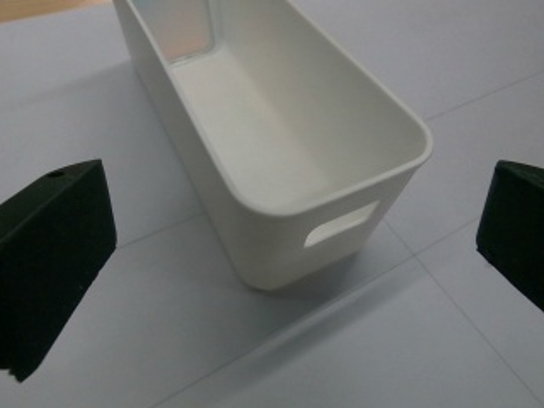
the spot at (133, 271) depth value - 222 mm
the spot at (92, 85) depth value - 316 mm
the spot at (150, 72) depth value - 241 mm
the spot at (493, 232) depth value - 85 mm
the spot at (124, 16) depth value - 252 mm
